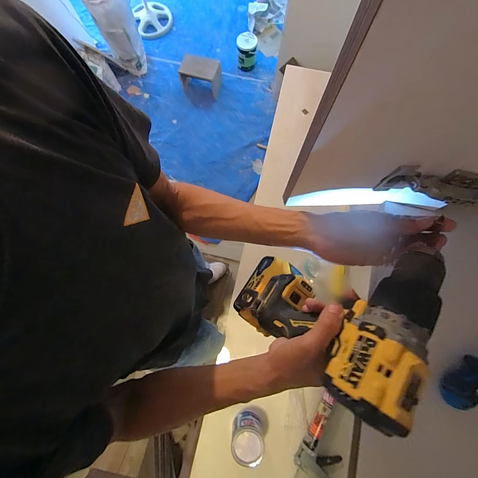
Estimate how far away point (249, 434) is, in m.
0.74
